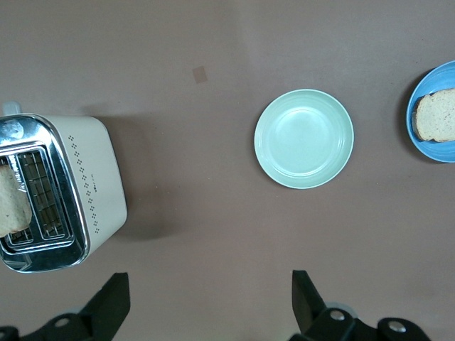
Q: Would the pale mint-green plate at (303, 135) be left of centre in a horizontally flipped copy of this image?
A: Yes
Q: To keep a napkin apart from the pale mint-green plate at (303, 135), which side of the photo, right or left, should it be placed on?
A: Left
